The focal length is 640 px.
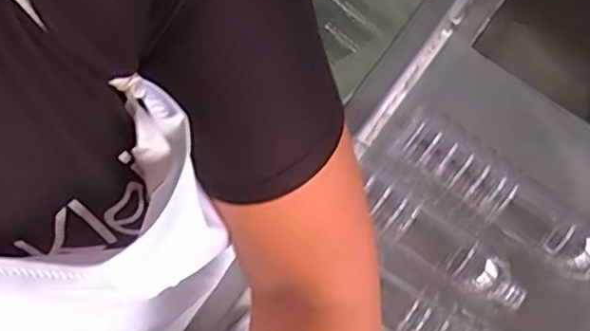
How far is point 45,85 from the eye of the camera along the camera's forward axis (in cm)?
21.0

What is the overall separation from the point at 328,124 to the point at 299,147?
0.78 inches

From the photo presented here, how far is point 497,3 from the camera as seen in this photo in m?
0.597

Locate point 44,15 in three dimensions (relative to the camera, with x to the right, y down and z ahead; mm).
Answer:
(-78, -47, 203)

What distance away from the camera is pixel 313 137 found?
0.970ft

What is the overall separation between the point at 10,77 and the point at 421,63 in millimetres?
433

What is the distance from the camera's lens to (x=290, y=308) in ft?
1.123

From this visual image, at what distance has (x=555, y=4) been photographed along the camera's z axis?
1004 millimetres

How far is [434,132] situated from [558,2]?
0.605 m

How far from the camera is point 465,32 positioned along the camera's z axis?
61.0 centimetres

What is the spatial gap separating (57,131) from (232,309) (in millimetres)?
338

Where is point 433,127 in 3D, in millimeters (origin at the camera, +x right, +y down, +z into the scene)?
(115, -31, 528)

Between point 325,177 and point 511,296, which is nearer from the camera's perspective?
point 325,177

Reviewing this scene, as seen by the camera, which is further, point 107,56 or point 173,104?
point 173,104

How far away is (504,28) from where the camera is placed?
103.4cm

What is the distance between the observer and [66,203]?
0.250 meters

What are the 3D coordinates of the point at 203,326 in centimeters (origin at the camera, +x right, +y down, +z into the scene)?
(-7.3, 12.9, 51.4)

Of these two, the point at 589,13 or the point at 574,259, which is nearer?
the point at 574,259

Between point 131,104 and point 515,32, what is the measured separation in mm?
908

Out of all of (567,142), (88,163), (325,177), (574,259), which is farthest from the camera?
(567,142)

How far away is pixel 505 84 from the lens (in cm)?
59.2

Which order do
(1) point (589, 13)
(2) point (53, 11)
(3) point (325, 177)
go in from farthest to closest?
1. (1) point (589, 13)
2. (3) point (325, 177)
3. (2) point (53, 11)
